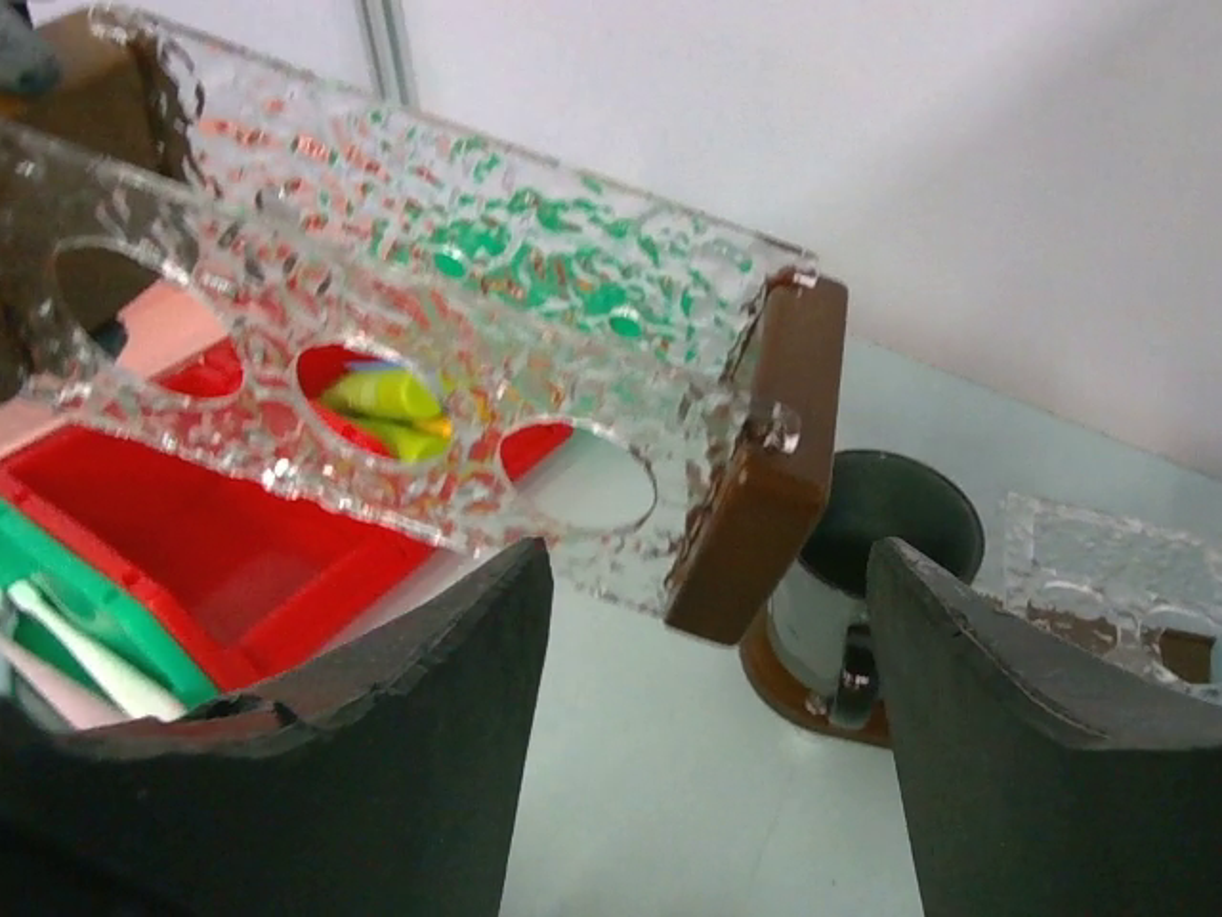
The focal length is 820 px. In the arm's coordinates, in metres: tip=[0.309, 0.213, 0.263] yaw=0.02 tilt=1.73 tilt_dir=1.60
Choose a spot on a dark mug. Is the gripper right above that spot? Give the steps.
Dark mug: at (890, 501)
Where the gripper would land: below the image
Error right in the image ≈ 0.087 m
Error up in the image ≈ 0.182 m
Image right, in the arm's axes = (cos(yaw), sin(yaw)) = (cos(0.02), sin(0.02)) = (1.000, 0.020)
Image up, in the arm's axes = (-sin(yaw), cos(yaw)) = (-0.020, 1.000)
Move = error right × image right + error up × image up = 0.087 × (1.000, 0.020) + 0.182 × (-0.020, 1.000) = (0.083, 0.184) m
Goal = tip + move = (0.309, 0.213) + (0.083, 0.184) = (0.392, 0.397) m
Distance to move = √(0.083² + 0.184²) = 0.202 m
Lined up (within 0.02 m)? 0.202 ≥ 0.02, so no
